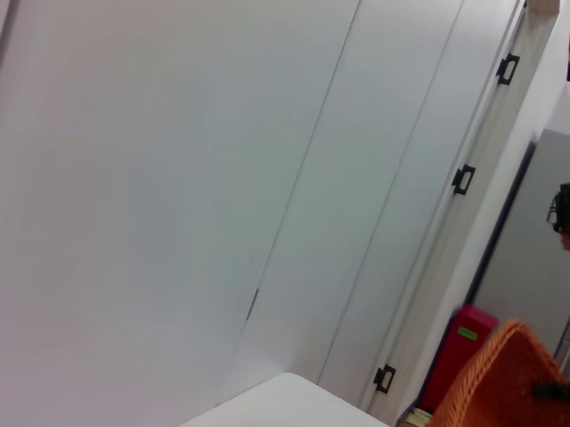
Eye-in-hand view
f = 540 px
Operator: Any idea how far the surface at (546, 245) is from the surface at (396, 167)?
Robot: 2.383 metres.
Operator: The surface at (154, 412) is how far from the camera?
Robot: 0.568 metres.
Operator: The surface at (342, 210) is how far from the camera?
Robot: 0.847 metres.
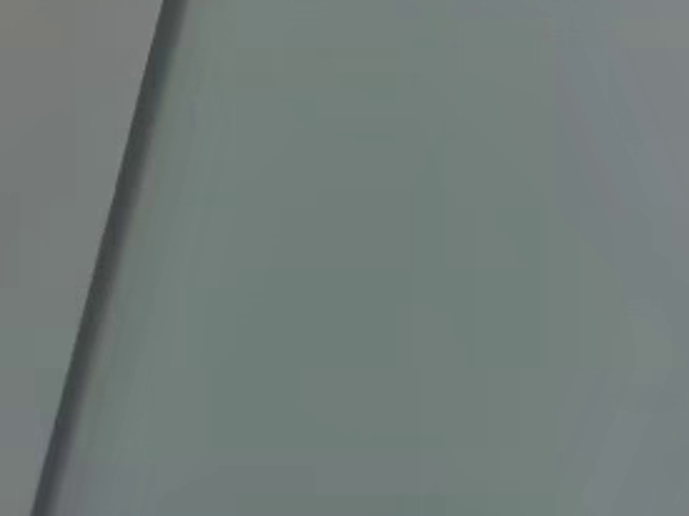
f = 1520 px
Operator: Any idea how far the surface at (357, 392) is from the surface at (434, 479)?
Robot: 0.046 metres.
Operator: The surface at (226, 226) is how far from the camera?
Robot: 0.321 metres.
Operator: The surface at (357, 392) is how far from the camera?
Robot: 0.366 metres.
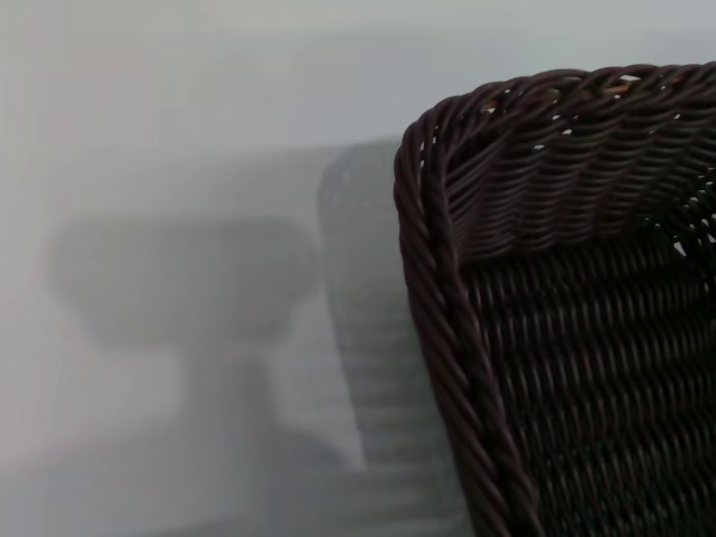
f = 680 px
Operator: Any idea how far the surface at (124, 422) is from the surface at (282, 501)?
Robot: 0.069 metres.
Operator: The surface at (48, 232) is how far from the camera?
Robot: 0.287 metres.
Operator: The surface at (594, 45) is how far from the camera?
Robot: 0.394 metres.
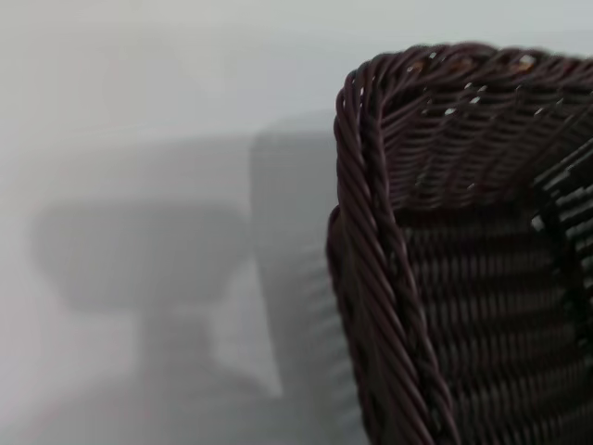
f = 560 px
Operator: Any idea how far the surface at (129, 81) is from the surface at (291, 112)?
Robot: 0.092 metres.
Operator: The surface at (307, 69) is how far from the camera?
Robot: 0.347 metres.
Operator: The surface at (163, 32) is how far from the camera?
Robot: 0.331 metres.
